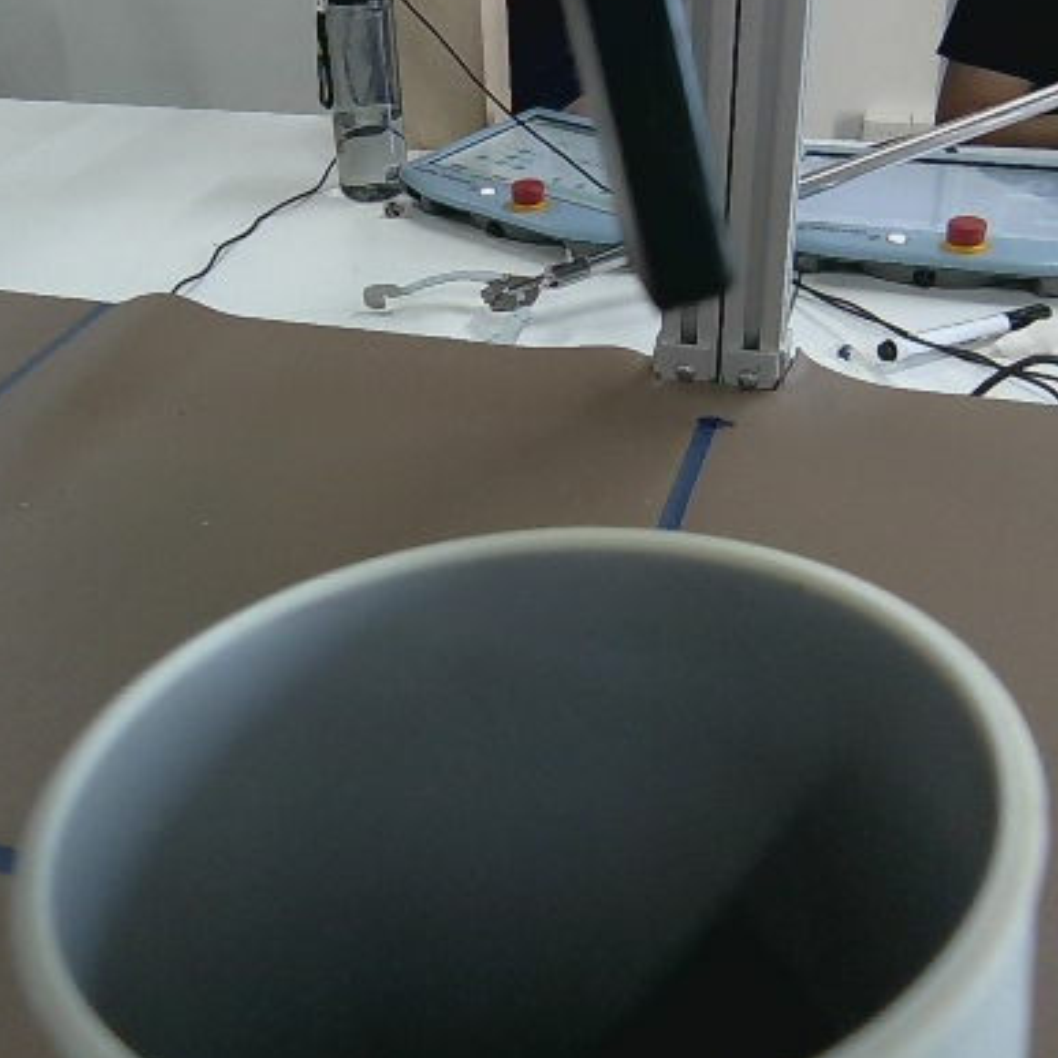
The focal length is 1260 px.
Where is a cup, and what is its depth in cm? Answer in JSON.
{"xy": [553, 807], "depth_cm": 14.3}
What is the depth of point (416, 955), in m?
0.14
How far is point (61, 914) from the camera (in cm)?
10.2
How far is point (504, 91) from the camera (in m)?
1.35
